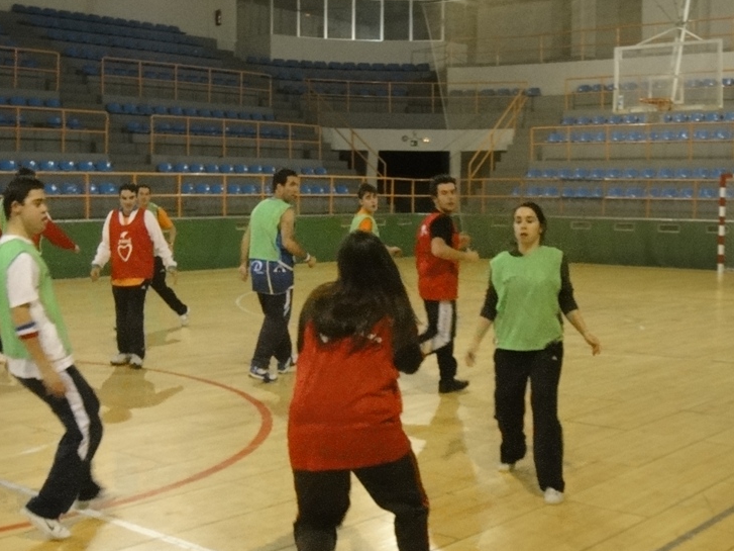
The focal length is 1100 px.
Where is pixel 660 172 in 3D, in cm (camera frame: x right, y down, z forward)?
(662, -232, 2478)

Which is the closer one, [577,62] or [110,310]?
[110,310]

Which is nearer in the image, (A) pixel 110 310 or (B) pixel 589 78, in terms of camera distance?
(A) pixel 110 310

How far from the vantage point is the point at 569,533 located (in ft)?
18.2

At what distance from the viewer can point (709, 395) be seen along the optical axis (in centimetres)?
917

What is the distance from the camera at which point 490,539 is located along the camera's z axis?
17.9ft

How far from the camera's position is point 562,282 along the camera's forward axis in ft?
20.4

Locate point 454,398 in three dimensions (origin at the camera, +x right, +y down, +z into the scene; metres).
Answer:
(0.73, 1.03, 9.11)

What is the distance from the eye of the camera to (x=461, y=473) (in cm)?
672

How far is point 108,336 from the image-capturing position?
1251 cm

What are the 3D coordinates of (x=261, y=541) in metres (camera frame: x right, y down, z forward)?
(-0.52, 1.32, 5.42)

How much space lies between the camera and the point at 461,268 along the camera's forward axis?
2315 centimetres

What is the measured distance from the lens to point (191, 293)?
57.8 ft

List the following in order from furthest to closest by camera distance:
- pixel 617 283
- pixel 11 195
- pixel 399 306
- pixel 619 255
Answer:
pixel 619 255, pixel 617 283, pixel 11 195, pixel 399 306

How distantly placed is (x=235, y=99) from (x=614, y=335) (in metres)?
19.0

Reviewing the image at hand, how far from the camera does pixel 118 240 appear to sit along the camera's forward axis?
400 inches

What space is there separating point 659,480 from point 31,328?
12.2 feet

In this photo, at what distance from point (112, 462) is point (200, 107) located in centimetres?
2143

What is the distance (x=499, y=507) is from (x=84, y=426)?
2278 mm

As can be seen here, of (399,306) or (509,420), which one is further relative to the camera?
(509,420)

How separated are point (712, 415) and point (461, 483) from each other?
9.37ft

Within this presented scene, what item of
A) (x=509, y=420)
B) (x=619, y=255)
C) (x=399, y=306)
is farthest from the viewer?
(x=619, y=255)

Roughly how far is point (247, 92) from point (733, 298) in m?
16.9
